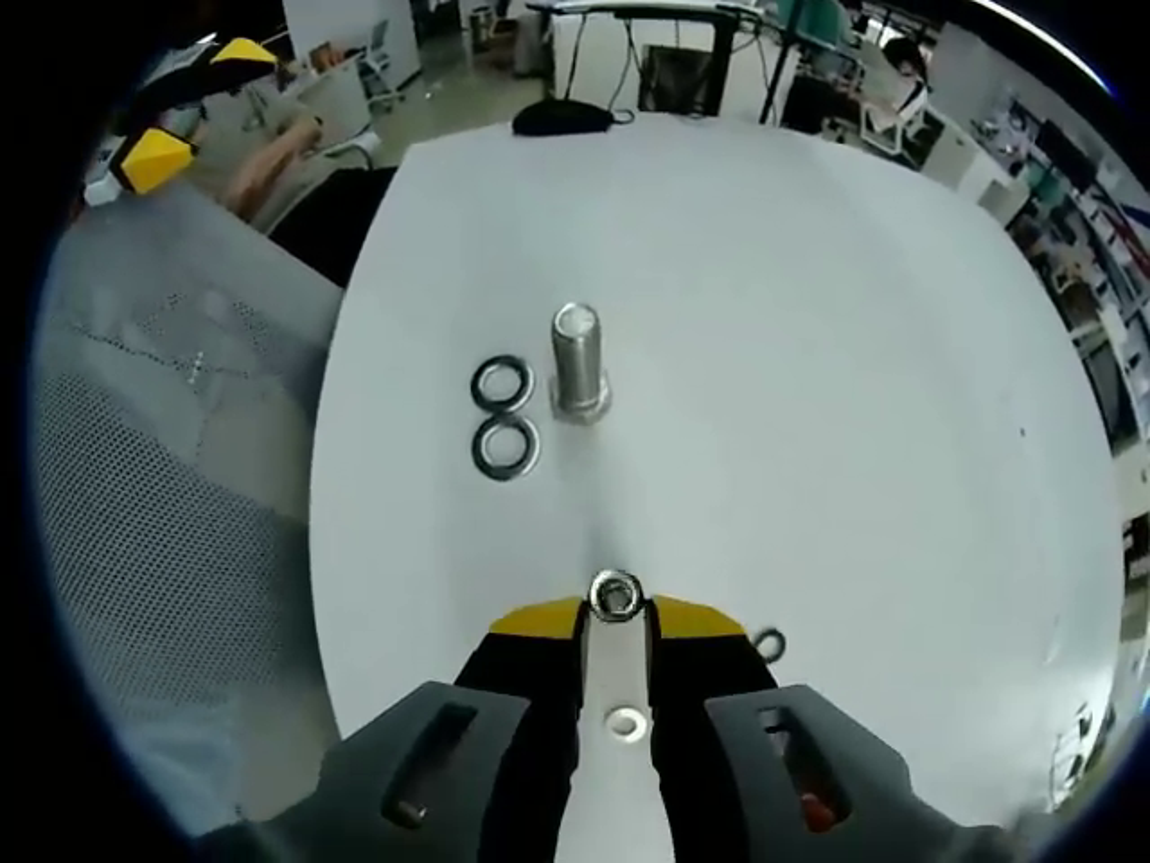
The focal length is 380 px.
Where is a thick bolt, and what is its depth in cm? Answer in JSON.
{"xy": [575, 362], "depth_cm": 14.9}
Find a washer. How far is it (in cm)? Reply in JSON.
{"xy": [615, 596], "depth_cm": 12.3}
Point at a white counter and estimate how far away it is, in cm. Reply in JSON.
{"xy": [809, 360], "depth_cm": 21.2}
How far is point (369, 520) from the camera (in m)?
0.172
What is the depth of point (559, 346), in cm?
14.1
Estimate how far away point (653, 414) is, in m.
0.196
